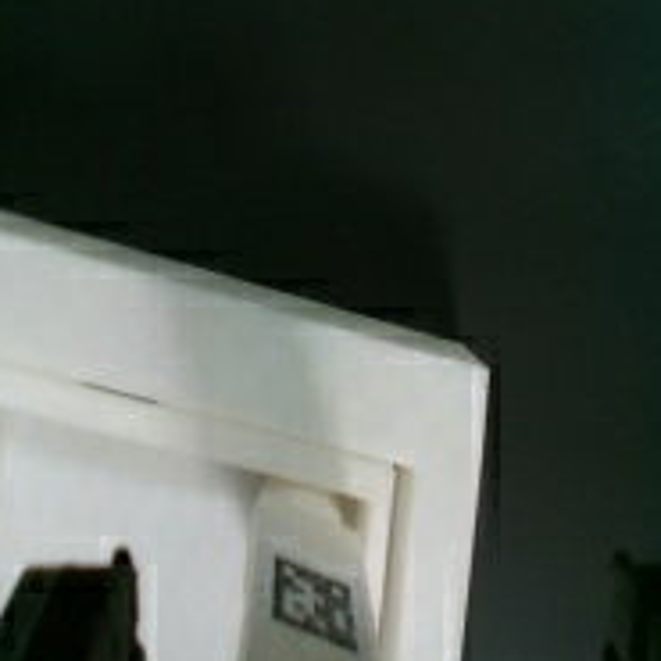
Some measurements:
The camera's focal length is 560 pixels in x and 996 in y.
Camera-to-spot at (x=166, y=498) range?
Around 7.3 inches

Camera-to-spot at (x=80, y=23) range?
Around 6.8 inches

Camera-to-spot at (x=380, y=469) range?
Around 6.5 inches

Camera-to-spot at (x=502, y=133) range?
Around 7.4 inches

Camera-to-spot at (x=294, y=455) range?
Around 6.4 inches

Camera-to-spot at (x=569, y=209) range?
Around 7.5 inches

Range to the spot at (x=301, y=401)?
Around 6.3 inches

